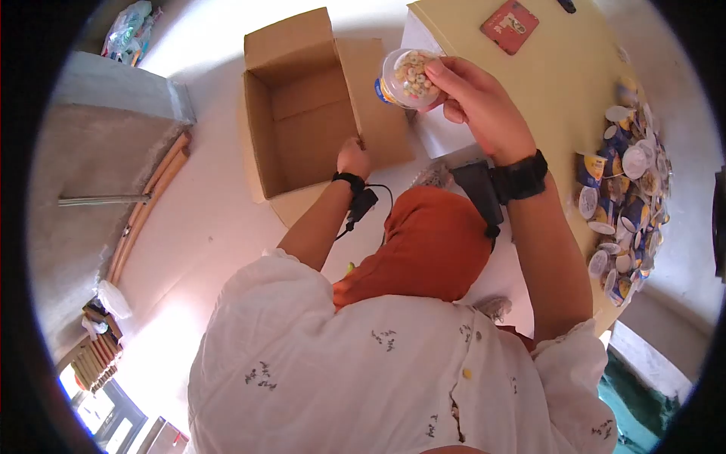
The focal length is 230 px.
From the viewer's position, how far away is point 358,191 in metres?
0.431

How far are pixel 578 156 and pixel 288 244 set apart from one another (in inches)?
21.16

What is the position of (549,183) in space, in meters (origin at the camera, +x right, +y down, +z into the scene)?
(0.173, -0.043, 0.185)

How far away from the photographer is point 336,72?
0.475 metres

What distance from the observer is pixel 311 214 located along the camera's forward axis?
1.247 feet

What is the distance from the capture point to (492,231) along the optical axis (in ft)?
0.823

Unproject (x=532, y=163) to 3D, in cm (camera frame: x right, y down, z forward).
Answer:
(14.1, -5.8, 17.5)

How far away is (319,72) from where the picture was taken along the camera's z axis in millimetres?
460

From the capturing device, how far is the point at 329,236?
15.06 inches

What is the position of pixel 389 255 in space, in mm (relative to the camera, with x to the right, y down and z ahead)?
(14, 37, 294)

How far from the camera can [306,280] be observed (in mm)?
235

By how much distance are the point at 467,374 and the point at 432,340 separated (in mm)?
56

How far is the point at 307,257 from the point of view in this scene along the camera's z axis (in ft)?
1.061

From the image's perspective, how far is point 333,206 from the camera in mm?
397

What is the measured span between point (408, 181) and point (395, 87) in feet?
1.758
